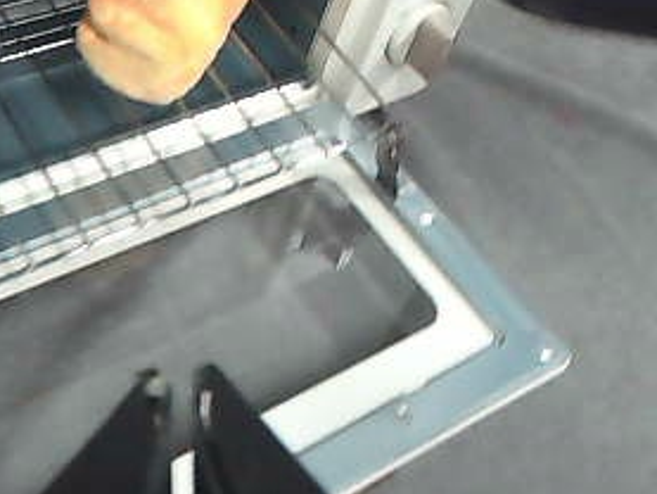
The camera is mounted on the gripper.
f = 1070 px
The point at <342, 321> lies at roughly 501 millimetres from the camera.
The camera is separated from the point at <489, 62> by 647 millimetres.
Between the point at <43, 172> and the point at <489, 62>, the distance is 308 millimetres.
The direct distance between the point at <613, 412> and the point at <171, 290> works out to 206 millimetres.
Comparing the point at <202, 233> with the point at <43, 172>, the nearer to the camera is the point at <43, 172>.
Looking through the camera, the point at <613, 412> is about 517 millimetres away.
